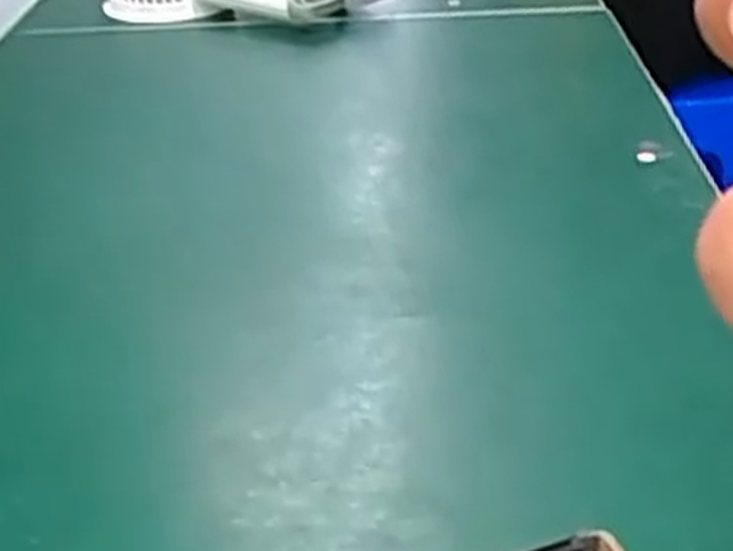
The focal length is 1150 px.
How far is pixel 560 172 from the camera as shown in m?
0.532

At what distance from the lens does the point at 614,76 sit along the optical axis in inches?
26.06

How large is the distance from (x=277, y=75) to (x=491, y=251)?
0.240 meters

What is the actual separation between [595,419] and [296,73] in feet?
1.168

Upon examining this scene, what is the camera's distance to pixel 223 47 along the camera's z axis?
710mm

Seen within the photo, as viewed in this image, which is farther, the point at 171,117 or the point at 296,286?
the point at 171,117

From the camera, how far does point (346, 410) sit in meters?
0.369

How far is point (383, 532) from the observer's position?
319 mm

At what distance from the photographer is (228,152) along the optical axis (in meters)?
0.556

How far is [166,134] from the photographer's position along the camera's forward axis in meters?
0.581

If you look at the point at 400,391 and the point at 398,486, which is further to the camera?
the point at 400,391

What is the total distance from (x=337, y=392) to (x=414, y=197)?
0.159 m

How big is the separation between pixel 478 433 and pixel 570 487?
0.136 ft

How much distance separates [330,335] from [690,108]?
106.4 centimetres

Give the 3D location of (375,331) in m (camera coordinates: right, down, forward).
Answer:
(0.003, 0.020, 0.409)

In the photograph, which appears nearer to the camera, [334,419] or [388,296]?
[334,419]

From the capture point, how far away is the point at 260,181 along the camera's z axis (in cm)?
52.7

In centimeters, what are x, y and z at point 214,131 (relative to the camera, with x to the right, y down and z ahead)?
(-7.6, -7.2, 58.0)

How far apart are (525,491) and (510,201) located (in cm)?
20.3

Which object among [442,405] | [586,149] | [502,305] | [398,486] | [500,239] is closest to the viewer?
[398,486]

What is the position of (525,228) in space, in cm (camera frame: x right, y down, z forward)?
(6.7, -2.0, 48.3)

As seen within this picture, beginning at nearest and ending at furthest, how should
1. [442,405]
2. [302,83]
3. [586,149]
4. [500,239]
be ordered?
[442,405] → [500,239] → [586,149] → [302,83]

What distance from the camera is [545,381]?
1.242ft
